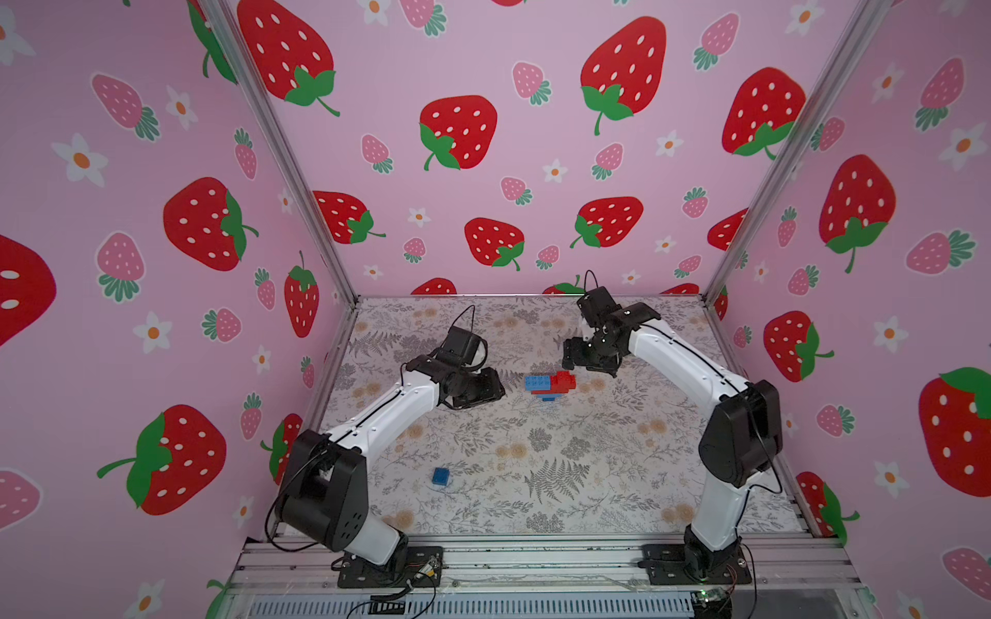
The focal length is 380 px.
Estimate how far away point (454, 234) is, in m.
1.098
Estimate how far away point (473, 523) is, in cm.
80.8
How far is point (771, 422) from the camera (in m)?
0.502
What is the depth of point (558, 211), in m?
1.044
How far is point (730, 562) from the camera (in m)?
0.752
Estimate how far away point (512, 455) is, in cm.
90.2
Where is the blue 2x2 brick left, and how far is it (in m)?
(441, 475), 0.858 m
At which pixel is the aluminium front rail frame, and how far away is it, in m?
(654, 576), 0.739 m
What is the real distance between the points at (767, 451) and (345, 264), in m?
1.144
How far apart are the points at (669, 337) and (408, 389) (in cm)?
41.2
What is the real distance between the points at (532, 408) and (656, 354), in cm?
45.7
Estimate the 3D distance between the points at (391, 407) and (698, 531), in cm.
56.0
